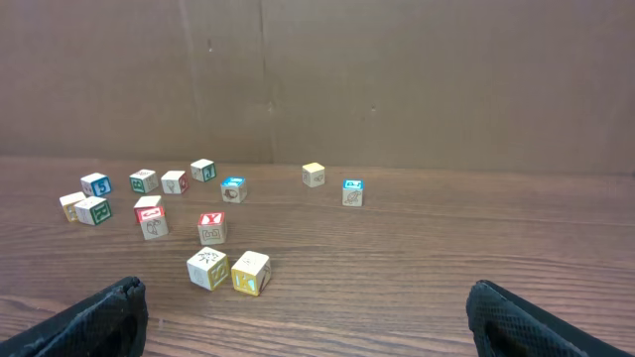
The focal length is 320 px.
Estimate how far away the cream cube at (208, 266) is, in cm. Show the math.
True size: about 4.4 cm
Edge pixels: (193, 282), (222, 253)
Size in the image = sqrt((222 - 193)^2 + (282 - 253)^2) = 41 px
Depth = focal length * true size / size in the image = 320 * 4.4 / 41 = 34.3 cm
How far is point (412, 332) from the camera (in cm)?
29.1
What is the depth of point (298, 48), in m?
0.55
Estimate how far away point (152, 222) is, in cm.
42.4
